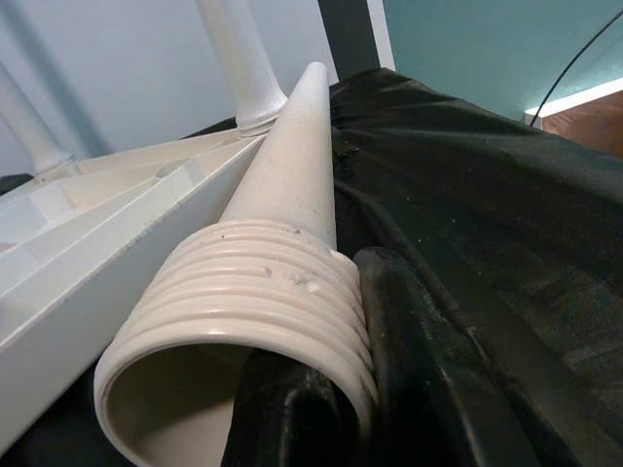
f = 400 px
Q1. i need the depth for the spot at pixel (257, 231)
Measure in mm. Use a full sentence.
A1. The range from the camera to the spot at pixel (257, 231) is 74 millimetres.

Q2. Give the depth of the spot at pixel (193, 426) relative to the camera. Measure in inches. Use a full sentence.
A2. The depth of the spot at pixel (193, 426) is 3.0 inches.

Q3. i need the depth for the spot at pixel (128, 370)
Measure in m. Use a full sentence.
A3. In this image, the depth of the spot at pixel (128, 370) is roughly 0.067 metres.

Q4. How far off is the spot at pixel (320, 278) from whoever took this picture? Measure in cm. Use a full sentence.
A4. The spot at pixel (320, 278) sits 6.9 centimetres from the camera.

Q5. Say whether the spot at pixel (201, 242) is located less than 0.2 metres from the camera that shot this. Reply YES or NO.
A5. YES

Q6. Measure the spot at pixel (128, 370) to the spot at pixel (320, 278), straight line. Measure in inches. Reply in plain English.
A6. Straight-line distance, the spot at pixel (128, 370) to the spot at pixel (320, 278): 1.4 inches.

